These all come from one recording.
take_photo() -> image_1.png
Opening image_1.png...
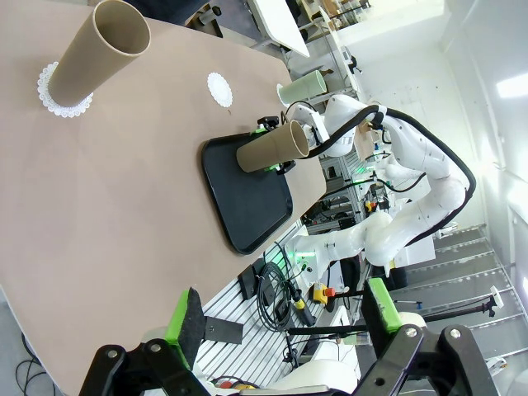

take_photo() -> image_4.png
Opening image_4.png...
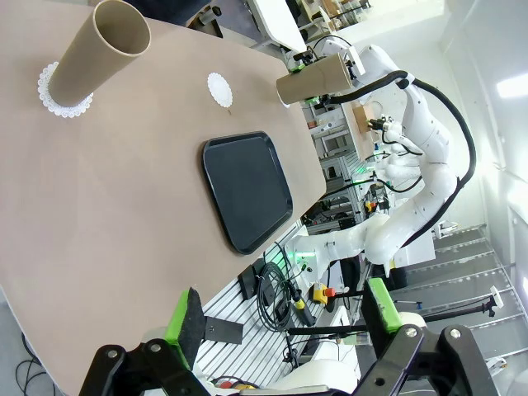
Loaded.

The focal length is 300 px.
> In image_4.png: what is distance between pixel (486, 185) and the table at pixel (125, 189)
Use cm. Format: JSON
{"result_cm": 516.5}
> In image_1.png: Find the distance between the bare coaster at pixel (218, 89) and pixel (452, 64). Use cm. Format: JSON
{"result_cm": 482.0}
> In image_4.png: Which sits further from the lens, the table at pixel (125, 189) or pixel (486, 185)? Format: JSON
{"result": "pixel (486, 185)"}
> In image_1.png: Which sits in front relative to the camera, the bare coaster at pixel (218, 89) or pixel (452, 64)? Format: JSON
{"result": "bare coaster at pixel (218, 89)"}
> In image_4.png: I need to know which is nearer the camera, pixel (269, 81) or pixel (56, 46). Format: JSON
{"result": "pixel (56, 46)"}
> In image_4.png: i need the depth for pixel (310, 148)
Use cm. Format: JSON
{"result_cm": 118.7}
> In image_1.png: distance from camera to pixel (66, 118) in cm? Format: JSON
{"result_cm": 35.6}
